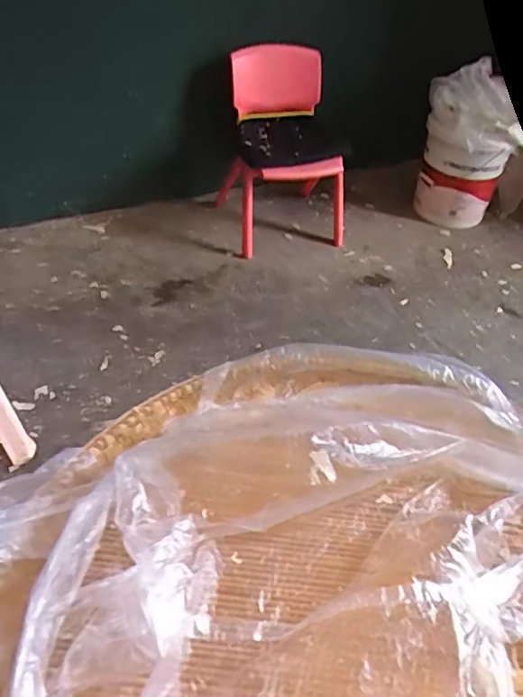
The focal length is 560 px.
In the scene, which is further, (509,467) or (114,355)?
(114,355)

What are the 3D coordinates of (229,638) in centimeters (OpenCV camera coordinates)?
(-3.2, 29.1, 56.1)

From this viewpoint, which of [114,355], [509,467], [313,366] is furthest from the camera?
[114,355]

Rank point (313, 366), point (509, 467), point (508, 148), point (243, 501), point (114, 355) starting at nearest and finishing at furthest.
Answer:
1. point (243, 501)
2. point (509, 467)
3. point (313, 366)
4. point (114, 355)
5. point (508, 148)

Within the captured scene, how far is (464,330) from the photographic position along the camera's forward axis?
1528 mm

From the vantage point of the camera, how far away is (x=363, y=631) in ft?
1.749

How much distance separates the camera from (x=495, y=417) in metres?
0.716

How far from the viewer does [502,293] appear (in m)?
1.666

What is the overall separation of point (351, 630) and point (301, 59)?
1.334 meters

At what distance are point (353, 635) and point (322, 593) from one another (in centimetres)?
7.6

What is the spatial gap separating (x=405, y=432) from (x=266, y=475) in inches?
7.17

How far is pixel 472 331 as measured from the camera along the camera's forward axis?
5.026ft

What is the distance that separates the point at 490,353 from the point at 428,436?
86.9 cm

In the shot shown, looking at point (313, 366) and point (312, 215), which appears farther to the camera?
point (312, 215)

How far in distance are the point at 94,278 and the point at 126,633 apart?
1.135 m

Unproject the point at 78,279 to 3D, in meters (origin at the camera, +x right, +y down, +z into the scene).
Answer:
(-0.496, -0.187, 1.522)

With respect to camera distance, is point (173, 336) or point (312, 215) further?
point (312, 215)

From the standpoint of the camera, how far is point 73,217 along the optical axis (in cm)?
167.5

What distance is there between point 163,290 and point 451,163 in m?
0.956

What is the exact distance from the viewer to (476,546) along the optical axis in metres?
0.633

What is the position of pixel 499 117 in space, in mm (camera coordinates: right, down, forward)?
(667, -650, 1573)

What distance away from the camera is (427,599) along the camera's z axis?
558 millimetres

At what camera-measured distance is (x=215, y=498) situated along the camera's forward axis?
0.625 m
